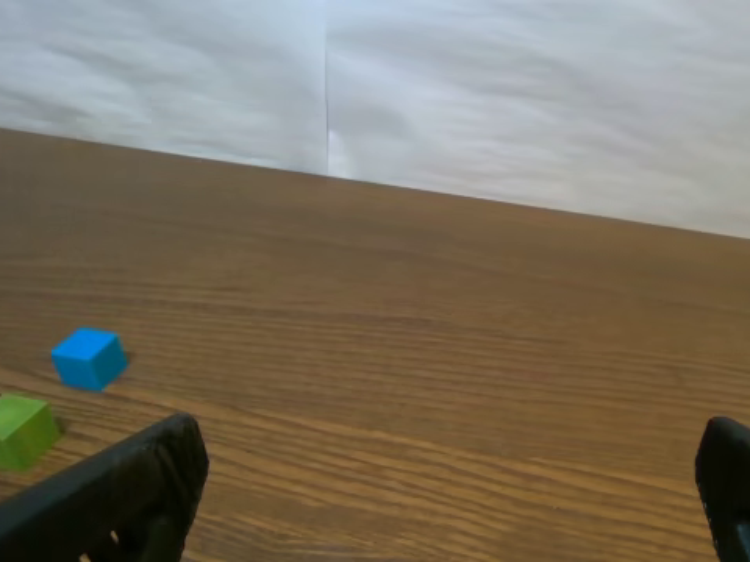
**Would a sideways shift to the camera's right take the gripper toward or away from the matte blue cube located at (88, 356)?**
away from

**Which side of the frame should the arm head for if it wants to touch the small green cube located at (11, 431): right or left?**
left

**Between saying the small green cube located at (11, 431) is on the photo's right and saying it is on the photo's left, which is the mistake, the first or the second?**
the first

